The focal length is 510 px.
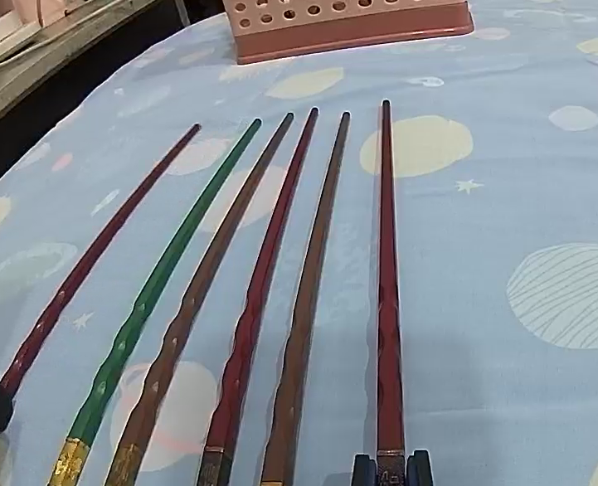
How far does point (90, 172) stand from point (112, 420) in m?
0.211

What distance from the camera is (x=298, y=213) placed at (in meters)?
0.217

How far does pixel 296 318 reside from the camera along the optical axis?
6.66 inches

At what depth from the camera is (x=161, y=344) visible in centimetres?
18.2

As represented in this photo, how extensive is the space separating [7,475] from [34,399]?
34 mm

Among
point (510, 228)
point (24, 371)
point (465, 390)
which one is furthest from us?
point (24, 371)

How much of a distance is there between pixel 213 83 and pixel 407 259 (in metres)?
0.263

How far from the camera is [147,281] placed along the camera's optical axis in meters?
0.212

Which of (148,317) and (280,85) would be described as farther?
(280,85)

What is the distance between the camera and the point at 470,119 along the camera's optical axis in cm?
24.1

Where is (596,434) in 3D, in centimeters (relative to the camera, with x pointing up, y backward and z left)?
(-4.8, -10.9, -7.6)

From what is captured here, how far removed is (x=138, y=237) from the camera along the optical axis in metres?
0.242

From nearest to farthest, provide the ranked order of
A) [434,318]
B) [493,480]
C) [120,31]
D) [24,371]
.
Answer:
[493,480] → [434,318] → [24,371] → [120,31]

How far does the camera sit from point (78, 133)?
15.78 inches

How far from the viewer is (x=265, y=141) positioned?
0.276 metres

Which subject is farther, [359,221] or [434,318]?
[359,221]

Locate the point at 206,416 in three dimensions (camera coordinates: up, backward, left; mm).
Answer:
(-52, -152, 30)

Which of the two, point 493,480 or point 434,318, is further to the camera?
point 434,318

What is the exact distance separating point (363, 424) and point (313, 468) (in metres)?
0.019

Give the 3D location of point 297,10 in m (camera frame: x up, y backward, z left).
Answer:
(0.177, -0.363, 0.008)

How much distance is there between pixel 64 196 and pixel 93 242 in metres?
0.081

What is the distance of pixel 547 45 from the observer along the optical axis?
0.987 ft

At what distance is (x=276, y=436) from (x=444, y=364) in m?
0.053
